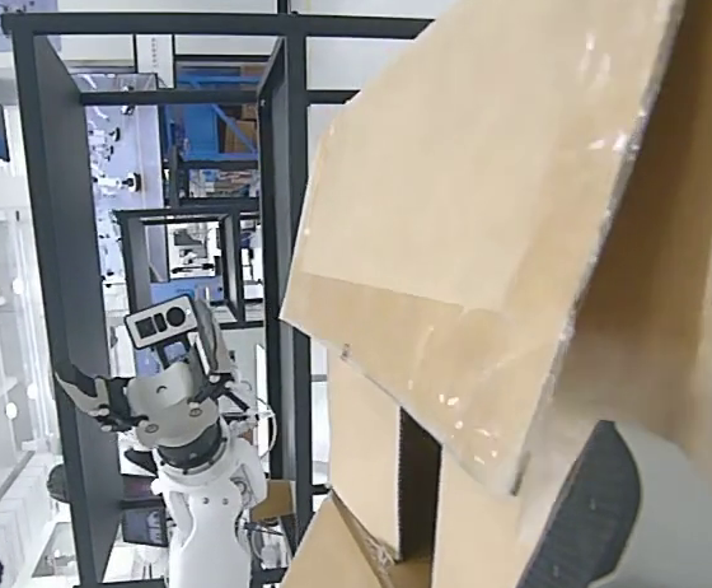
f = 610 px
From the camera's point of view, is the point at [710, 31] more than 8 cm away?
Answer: yes
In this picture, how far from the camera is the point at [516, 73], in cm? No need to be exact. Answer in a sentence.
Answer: It's 15 cm away.
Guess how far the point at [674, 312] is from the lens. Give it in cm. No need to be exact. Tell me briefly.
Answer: Roughly 11 cm from the viewpoint.
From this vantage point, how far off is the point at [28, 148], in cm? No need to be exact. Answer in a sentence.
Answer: Its depth is about 77 cm.
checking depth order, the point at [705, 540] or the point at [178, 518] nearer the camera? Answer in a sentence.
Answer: The nearer one is the point at [705, 540].
